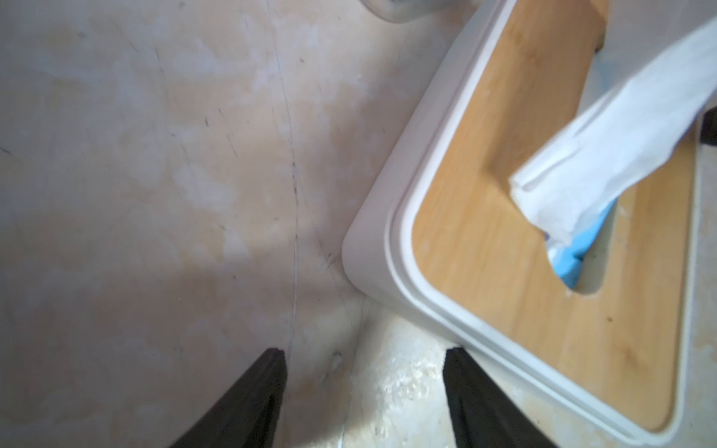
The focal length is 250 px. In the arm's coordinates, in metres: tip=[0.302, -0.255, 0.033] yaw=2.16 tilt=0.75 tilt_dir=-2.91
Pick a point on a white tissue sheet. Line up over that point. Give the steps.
White tissue sheet: pixel (655, 69)
Going straight down, the gripper lands at: (346, 348)
Error right in the image ≈ 0.064 m
Error up in the image ≈ 0.083 m
Image right, in the arm's axes = (cos(yaw), sin(yaw)) = (cos(2.16), sin(2.16)) = (-0.556, 0.831)
Image up, in the arm's axes = (-sin(yaw), cos(yaw)) = (-0.831, -0.556)
Move = error right × image right + error up × image up = 0.064 × (-0.556, 0.831) + 0.083 × (-0.831, -0.556) = (-0.105, 0.007) m
Target = tip + move = (0.302, -0.255) + (-0.105, 0.007) = (0.197, -0.248) m
Distance to move = √((-0.105)² + 0.007²) = 0.105 m
Lined up before the move (within 0.02 m)? 0.105 ≥ 0.02, so no
